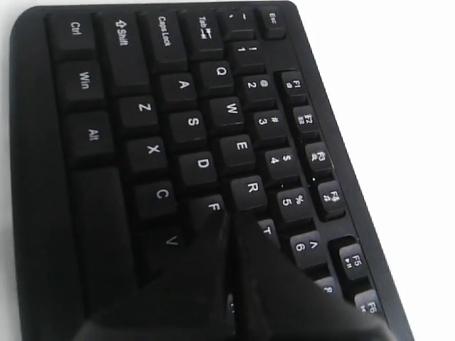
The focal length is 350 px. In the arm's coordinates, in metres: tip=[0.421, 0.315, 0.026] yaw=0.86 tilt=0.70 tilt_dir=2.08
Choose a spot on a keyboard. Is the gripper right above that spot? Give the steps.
Keyboard: pixel (163, 115)
Spot straight below the gripper: (216, 255)
Offset right in the picture ≈ -0.024 m
Offset up in the picture ≈ 0.059 m
Picture right, in the arm's axes = (cos(yaw), sin(yaw)) = (cos(0.86), sin(0.86)) = (0.652, 0.758)
Picture up, in the arm's axes = (-sin(yaw), cos(yaw)) = (-0.758, 0.652)
Move = offset right * picture right + offset up * picture up = -0.024 * (0.652, 0.758) + 0.059 * (-0.758, 0.652) = (-0.060, 0.020) m
Goal = tip + move = (0.421, 0.315) + (-0.060, 0.020) = (0.361, 0.335) m
Distance to move = sqrt((-0.060)^2 + 0.020^2) = 0.063 m
Lined up (within 0.02 m)? 0.063 >= 0.02, so no
